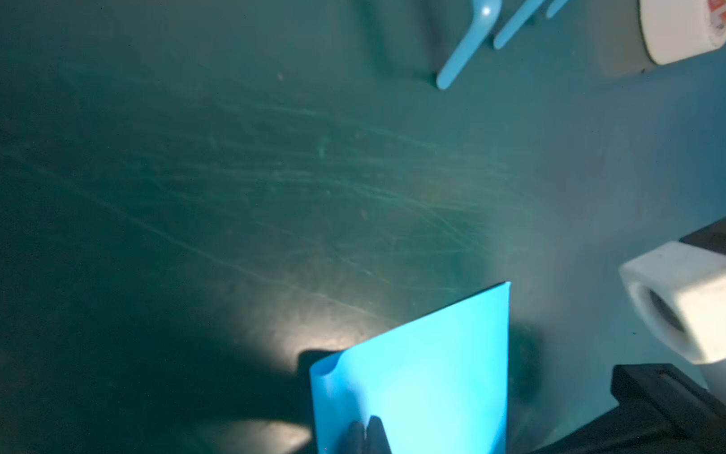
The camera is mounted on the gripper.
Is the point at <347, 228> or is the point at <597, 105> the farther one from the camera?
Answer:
the point at <597, 105>
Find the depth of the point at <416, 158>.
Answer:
3.8 in
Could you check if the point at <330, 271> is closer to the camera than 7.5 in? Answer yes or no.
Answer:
yes
